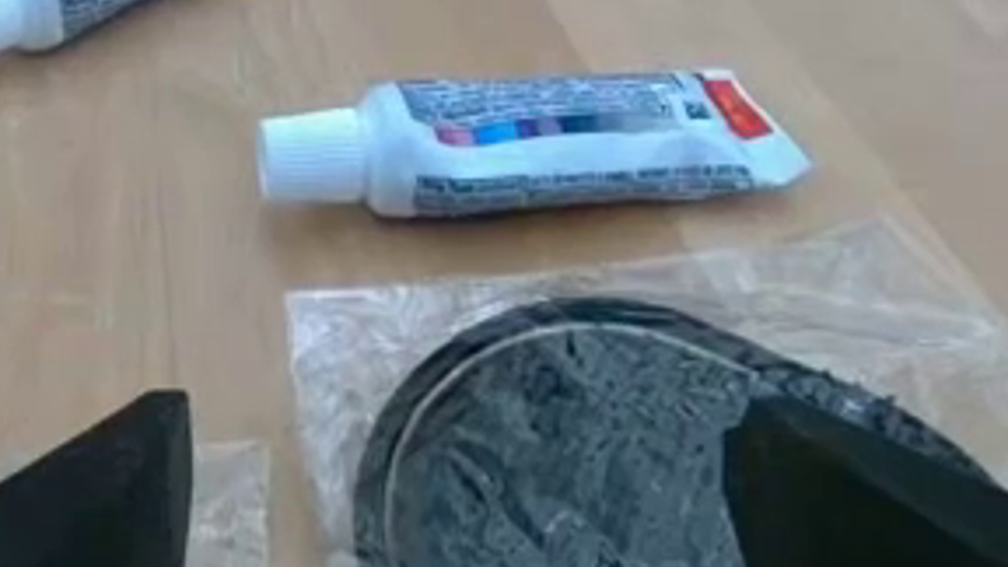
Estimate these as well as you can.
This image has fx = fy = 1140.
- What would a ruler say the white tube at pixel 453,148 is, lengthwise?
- 4.0 inches
